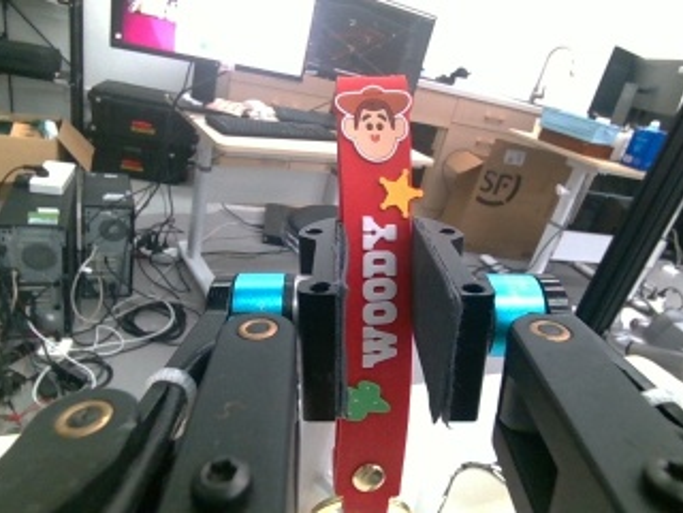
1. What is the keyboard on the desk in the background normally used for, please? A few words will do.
Typing on a computer
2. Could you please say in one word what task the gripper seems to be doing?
Grasping
3. how much further back is pixel (634,63) compared to the red strap at pixel (374,289)
Use meters. Leave out the unit.
2.17
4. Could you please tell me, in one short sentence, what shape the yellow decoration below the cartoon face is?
It is shaped like a star.
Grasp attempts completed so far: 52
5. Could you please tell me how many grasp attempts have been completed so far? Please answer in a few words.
52 grasp attempts
